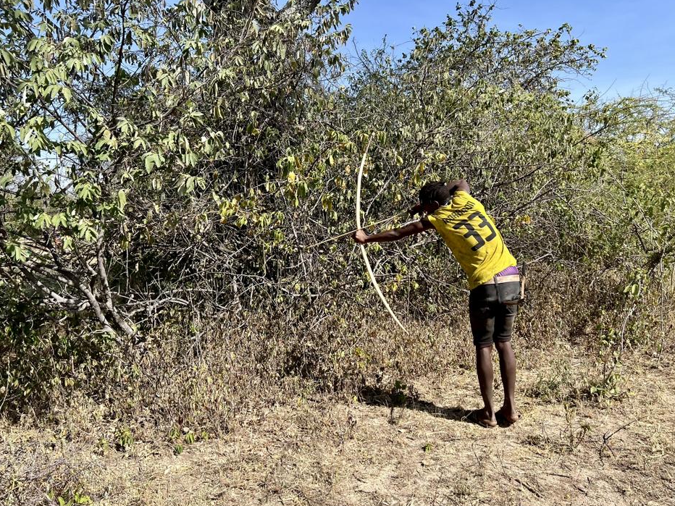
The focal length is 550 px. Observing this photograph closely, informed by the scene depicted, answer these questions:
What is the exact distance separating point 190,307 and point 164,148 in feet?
6.36

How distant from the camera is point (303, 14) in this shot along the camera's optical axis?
5.27 m

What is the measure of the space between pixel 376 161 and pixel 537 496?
132 inches

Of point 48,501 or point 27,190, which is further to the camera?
point 27,190

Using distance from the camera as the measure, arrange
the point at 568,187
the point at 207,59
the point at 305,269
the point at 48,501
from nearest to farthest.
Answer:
the point at 48,501, the point at 207,59, the point at 305,269, the point at 568,187

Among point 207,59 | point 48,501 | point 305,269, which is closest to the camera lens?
point 48,501

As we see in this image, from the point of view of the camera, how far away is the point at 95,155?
369 centimetres

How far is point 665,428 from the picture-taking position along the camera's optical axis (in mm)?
3622

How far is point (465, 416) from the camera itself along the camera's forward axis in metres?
3.91

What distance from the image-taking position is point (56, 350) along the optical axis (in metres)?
4.45

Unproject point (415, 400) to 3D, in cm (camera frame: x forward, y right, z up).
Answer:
(419, 59, -112)

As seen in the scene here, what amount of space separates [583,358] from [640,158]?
8.76 ft

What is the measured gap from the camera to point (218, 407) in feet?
12.3

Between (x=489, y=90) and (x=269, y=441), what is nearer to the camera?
(x=269, y=441)

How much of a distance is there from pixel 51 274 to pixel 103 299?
0.55 meters

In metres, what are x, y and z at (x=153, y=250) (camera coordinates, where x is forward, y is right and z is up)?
(5.20, -1.74, 0.03)

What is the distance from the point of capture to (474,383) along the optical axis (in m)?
4.49

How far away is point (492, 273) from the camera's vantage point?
3662 mm

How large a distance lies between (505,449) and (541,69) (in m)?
6.25

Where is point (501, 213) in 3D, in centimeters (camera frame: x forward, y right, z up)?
(589, 174, 42)

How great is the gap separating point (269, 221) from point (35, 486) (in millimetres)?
2523

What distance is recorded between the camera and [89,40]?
362cm

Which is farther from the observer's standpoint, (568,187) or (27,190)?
(568,187)
